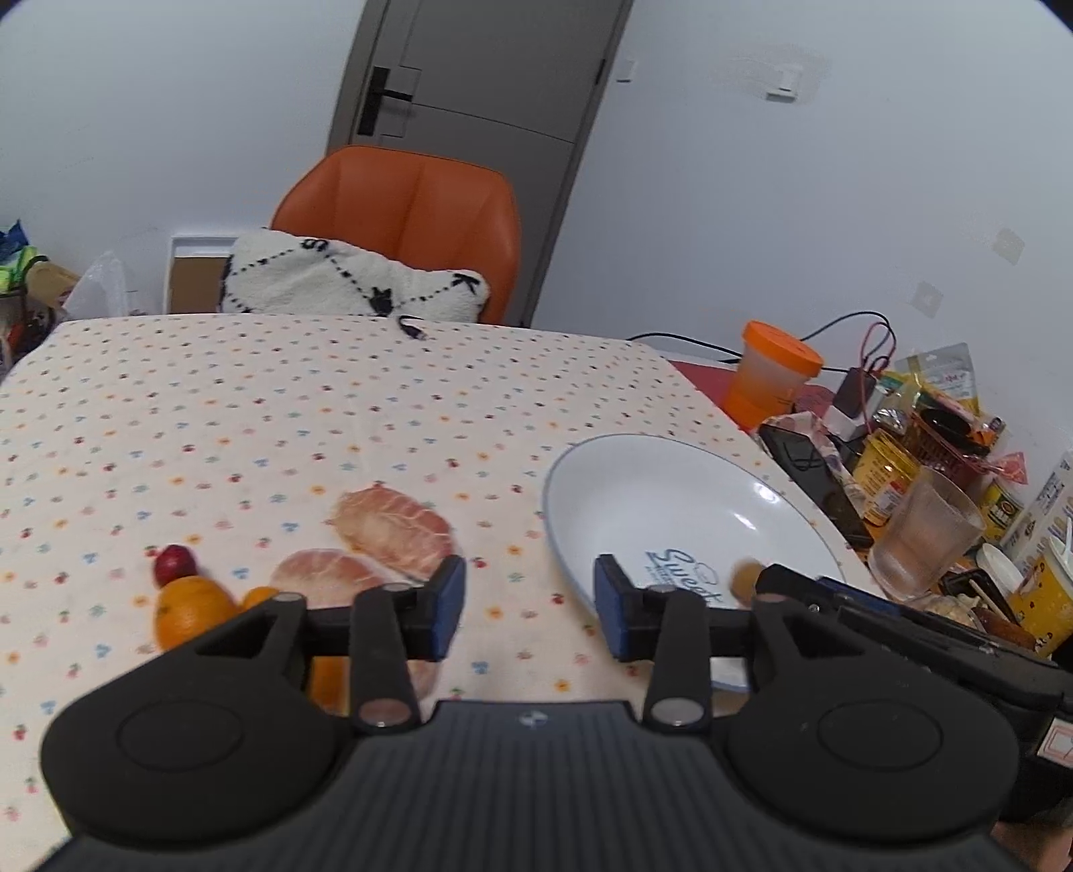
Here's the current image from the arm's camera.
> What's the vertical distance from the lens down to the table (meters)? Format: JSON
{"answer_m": 0.20}
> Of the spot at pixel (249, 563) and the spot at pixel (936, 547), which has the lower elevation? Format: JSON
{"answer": "spot at pixel (249, 563)"}
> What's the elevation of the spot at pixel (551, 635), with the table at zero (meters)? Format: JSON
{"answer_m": 0.00}
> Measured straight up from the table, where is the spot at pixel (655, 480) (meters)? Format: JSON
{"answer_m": 0.02}
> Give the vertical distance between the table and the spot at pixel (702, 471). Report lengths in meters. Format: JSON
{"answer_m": 0.03}
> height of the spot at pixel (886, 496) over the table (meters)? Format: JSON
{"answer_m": 0.03}
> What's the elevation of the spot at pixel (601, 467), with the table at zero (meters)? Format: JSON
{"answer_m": 0.03}
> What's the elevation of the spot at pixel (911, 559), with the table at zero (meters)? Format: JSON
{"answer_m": 0.03}
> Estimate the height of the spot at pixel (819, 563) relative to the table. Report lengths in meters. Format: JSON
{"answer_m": 0.03}
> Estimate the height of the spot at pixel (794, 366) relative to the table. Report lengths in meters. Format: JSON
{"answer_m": 0.09}
